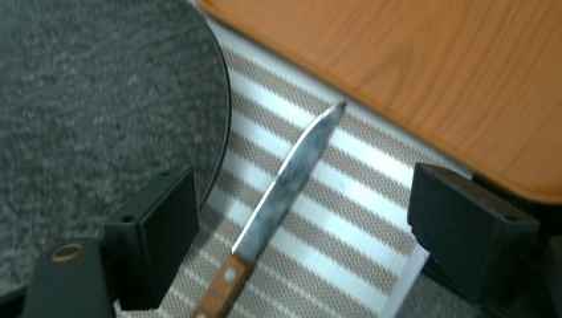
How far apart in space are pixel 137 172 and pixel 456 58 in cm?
20.9

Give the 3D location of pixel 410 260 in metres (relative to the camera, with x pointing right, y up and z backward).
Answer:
(0.070, -0.055, -0.156)

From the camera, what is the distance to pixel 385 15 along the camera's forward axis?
0.188 m

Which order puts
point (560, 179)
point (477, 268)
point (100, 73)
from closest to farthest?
point (477, 268), point (560, 179), point (100, 73)

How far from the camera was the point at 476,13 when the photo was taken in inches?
7.21

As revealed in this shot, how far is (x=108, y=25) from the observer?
19.6 cm

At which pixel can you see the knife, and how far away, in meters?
[281,199], 0.166 meters

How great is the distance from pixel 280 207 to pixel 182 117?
0.081 metres

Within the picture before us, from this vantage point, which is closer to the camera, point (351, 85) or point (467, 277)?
point (467, 277)

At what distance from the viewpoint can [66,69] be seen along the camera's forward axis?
0.195 meters

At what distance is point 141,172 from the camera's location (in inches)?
6.88

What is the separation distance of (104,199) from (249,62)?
0.408 feet

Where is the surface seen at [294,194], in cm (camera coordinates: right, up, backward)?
(0.8, -2.0, -16.7)

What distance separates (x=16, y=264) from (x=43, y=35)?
0.494 ft

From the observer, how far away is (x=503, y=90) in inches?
6.69

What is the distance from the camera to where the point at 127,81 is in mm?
190

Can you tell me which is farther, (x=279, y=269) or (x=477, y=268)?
(x=279, y=269)

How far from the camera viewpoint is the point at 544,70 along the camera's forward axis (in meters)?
0.170
